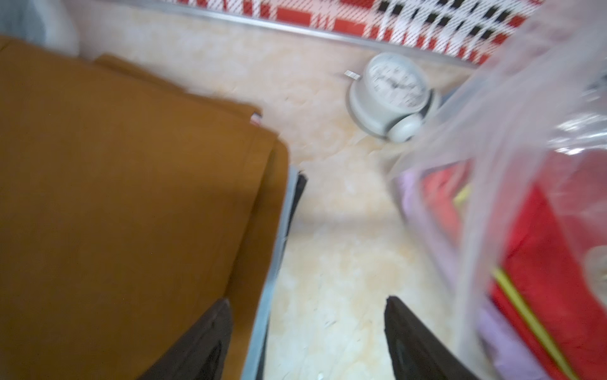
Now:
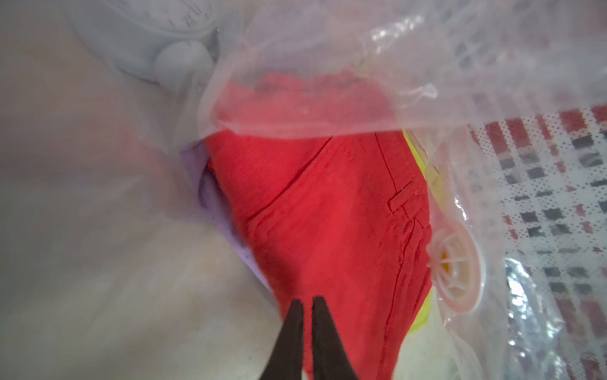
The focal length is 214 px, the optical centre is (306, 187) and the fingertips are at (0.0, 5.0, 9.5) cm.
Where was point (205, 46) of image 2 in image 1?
[419, 115]
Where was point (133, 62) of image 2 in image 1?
[377, 127]
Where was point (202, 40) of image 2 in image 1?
[418, 112]
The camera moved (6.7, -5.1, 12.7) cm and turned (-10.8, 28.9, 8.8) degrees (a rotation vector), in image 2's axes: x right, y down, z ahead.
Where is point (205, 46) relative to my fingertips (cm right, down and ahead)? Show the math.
Same point in image 1: (419, 115)
Lens distortion: small
With the camera's turn undone = (419, 115) rotated by (10.8, -28.9, -8.8) degrees = (292, 69)
Shift in x = 292 - 205 = 87 px
Pixels from centre = 292 - 306 = -14 px
Depth = (focal length * move right - pixels from centre * move ahead) / shift = (214 * 6.7 - (-14) * 12.7) / 87 = (1433.8 - (-177.8)) / 87 = 1611.6 / 87 = 18.5 cm
Right of the camera: about -8.8 cm
Down from the camera: about -11.5 cm
From the fingertips = (right, down, depth) - fingertips = (-8.8, -11.5, 18.5) - (0.0, 5.0, 9.5) = (-8.8, -16.5, 9.0) cm
Between the fingers? no
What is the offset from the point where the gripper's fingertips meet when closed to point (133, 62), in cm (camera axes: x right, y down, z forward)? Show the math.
Same point in image 1: (377, 127)
Lens distortion: small
With the camera's turn undone = (377, 127) rotated by (10.8, -28.9, -8.8) degrees = (254, 80)
Shift in x = 254 - 133 = 121 px
Pixels from centre = 254 - 306 = -52 px
Depth = (focal length * move right - pixels from centre * move ahead) / shift = (214 * 6.7 - (-52) * 12.7) / 121 = (1433.8 - (-660.4)) / 121 = 2094.2 / 121 = 17.3 cm
Right of the camera: about -14.1 cm
Down from the camera: about -9.5 cm
From the fingertips = (right, down, depth) - fingertips = (-14.1, -9.5, 17.3) - (0.0, 5.0, 9.5) = (-14.1, -14.5, 7.8) cm
Between the fingers? no
